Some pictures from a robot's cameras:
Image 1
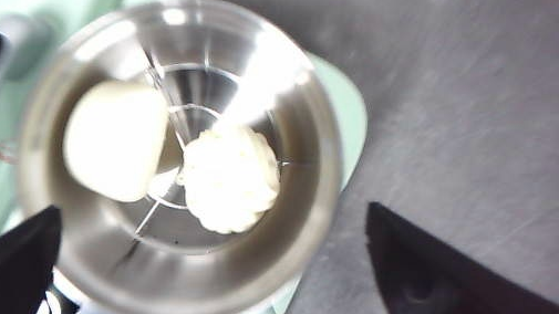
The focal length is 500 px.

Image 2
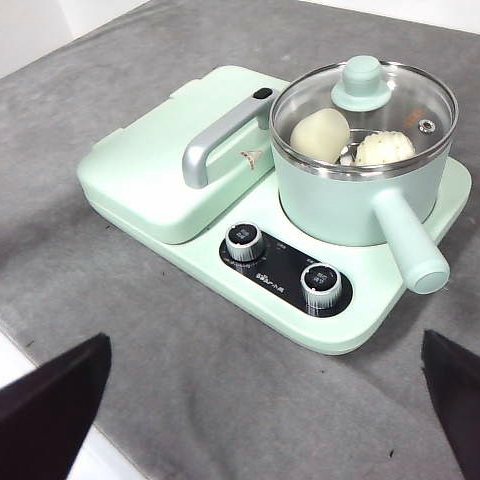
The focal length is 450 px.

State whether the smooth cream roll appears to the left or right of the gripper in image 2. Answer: right
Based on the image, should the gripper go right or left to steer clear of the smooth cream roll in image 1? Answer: right
